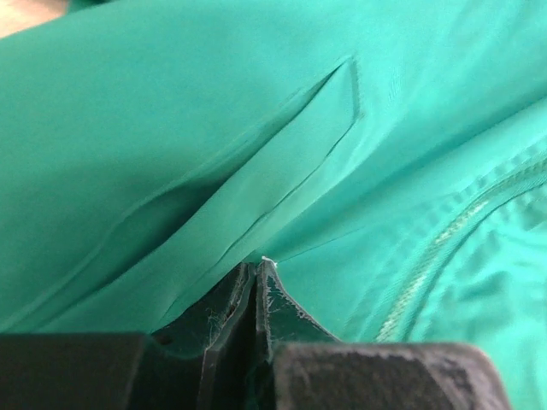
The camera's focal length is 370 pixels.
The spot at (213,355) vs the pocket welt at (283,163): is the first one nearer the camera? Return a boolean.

True

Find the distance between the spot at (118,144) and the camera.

11.7 centimeters

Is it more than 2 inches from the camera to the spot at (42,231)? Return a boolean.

True

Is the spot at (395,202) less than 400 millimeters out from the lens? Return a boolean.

True

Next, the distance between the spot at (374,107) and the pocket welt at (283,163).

5.6 centimeters

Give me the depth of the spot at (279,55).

14.3 centimeters

